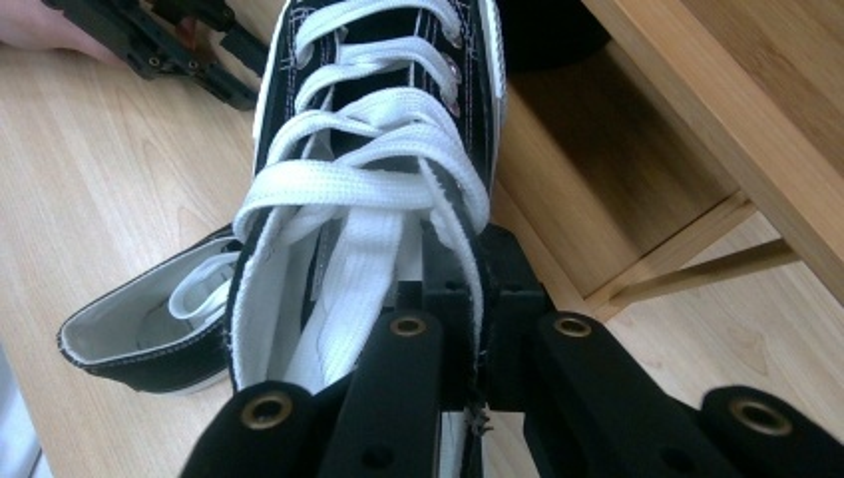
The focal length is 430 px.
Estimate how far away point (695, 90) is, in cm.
12.6
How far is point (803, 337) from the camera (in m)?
0.309
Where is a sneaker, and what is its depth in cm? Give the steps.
Position in the image: (112, 347)
Opposite edges: (139, 277), (201, 387)
Apparent size = √((201 - 139)² + (387 - 277)²) = 126 px
Physical size ≈ 6.8 cm
Depth = focal length · physical size / apparent size = 430 · 6.8 / 126 = 23.2 cm
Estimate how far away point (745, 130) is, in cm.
12.4
